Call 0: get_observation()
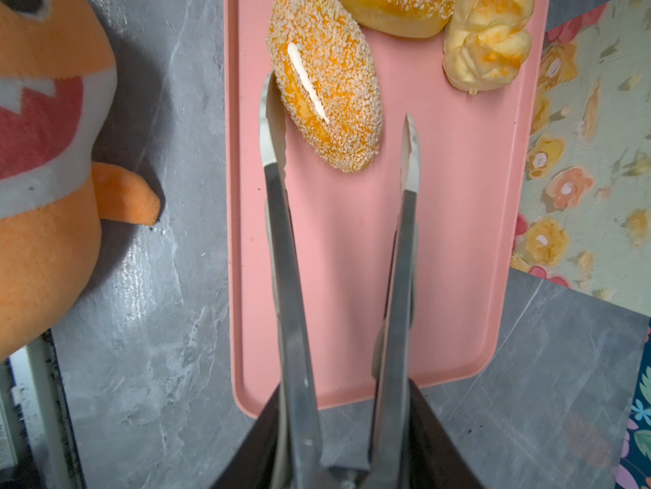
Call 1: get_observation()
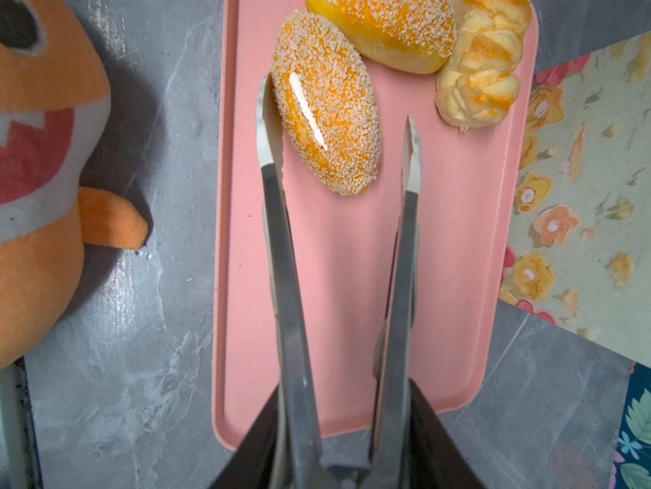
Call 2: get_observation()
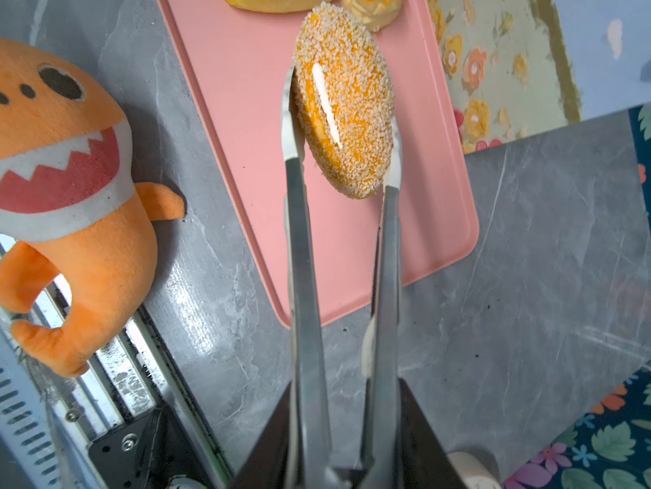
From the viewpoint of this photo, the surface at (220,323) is 299 mm away.
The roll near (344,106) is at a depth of 156 mm.
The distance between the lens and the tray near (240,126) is 279 mm.
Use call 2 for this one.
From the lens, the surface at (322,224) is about 306 mm away.
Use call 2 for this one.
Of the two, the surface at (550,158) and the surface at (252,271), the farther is the surface at (550,158).
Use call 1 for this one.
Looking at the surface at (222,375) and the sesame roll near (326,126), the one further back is the surface at (222,375).
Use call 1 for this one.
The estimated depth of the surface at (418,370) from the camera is 277 mm.
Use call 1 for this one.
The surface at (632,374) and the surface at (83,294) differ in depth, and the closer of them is the surface at (83,294).
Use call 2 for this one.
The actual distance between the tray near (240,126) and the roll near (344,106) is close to 160 mm.
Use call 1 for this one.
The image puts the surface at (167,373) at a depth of 216 mm.
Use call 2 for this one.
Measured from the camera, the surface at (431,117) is 318 mm away.
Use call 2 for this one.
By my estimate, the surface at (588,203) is 389 mm from the camera.
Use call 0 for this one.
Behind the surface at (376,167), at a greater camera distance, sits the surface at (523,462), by 145 mm.
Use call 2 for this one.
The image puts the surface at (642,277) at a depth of 431 mm.
